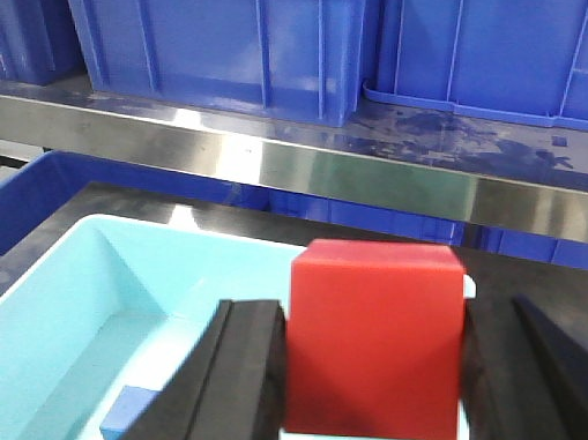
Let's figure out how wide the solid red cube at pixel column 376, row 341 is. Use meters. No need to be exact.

0.03 m

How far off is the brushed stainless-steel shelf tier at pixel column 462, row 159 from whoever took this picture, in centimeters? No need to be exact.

Its depth is about 58 cm.

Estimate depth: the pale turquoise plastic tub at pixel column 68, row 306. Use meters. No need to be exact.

It's 0.44 m away.

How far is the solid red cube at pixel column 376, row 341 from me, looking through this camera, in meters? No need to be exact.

About 0.11 m from the camera.

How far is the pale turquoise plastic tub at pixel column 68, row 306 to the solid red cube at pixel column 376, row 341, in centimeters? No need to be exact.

The distance is about 41 cm.

